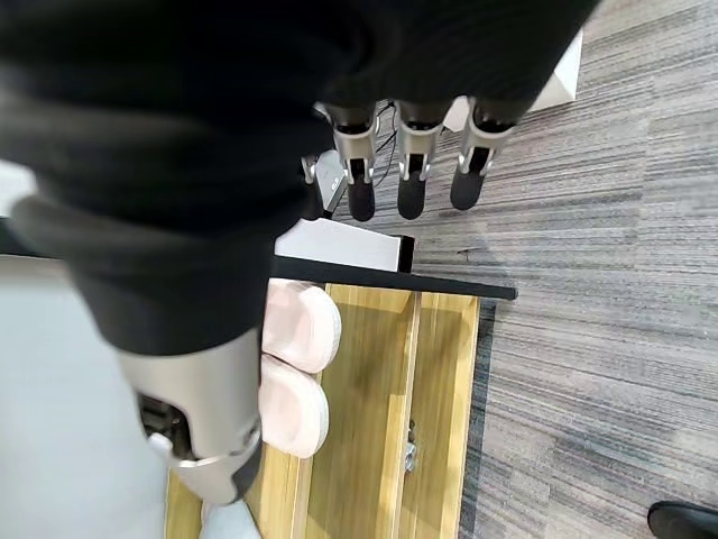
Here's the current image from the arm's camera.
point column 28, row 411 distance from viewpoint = 44 centimeters
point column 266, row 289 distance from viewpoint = 7 centimeters
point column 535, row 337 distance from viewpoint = 69 centimeters
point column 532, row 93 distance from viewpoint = 8 centimeters
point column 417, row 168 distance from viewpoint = 16 centimeters
